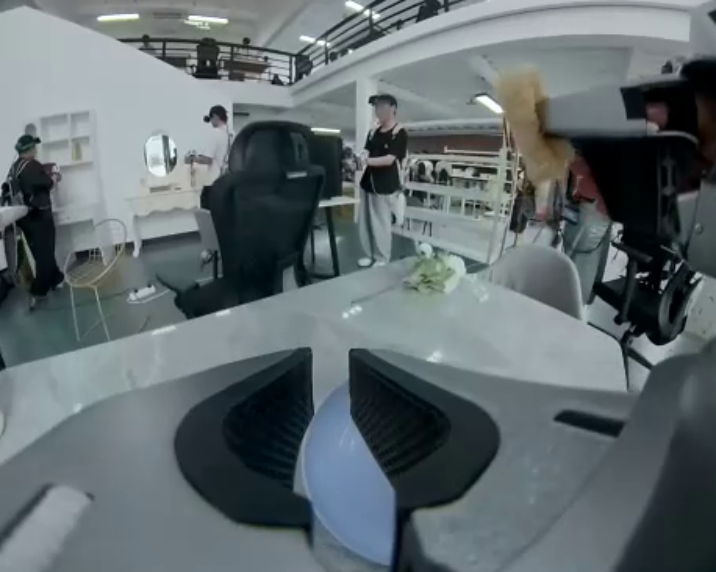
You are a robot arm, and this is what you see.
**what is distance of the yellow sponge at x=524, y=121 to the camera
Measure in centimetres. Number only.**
11.5

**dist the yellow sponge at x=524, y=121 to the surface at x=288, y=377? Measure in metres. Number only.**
0.199

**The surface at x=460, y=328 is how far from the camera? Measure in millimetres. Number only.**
474

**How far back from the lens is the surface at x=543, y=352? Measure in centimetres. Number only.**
40.5

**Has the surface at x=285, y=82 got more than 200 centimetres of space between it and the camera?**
yes

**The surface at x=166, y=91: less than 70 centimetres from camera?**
no

